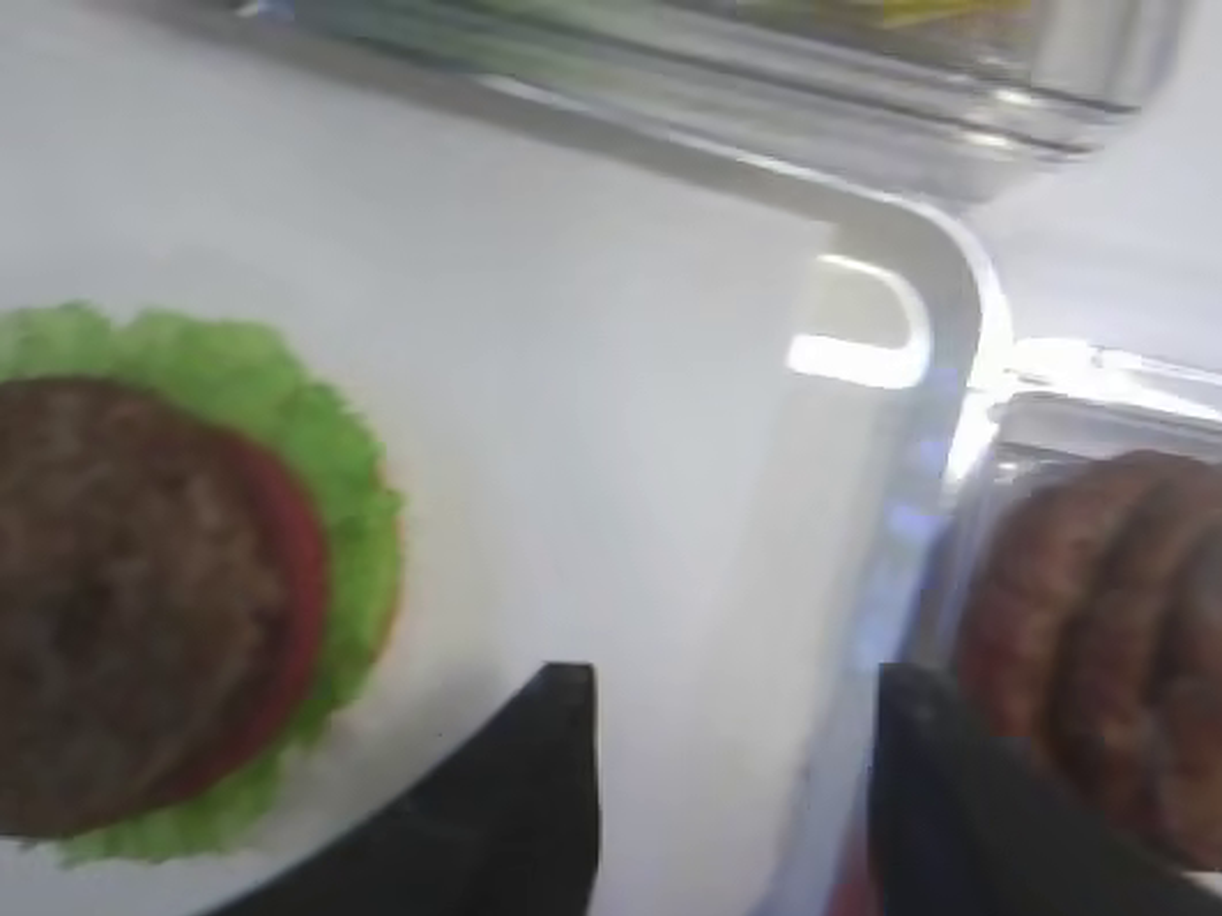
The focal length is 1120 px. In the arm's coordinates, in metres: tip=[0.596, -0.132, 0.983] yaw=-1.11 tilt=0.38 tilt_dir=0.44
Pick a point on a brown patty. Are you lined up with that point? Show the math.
Brown patty: pixel (141, 592)
Where the gripper would land: (730, 620)
Error right in the image ≈ -0.117 m
Error up in the image ≈ 0.010 m
Image right, in the arm's axes = (cos(yaw), sin(yaw)) = (cos(-1.11), sin(-1.11)) = (0.445, -0.896)
Image up, in the arm's axes = (-sin(yaw), cos(yaw)) = (0.896, 0.445)
Move = error right × image right + error up × image up = -0.117 × (0.445, -0.896) + 0.010 × (0.896, 0.445) = (-0.043, 0.109) m
New position = tip + move = (0.596, -0.132) + (-0.043, 0.109) = (0.553, -0.023) m
Distance to move = √((-0.043)² + 0.109²) = 0.117 m
Lined up (within 0.02 m)? 0.117 ≥ 0.02, so no
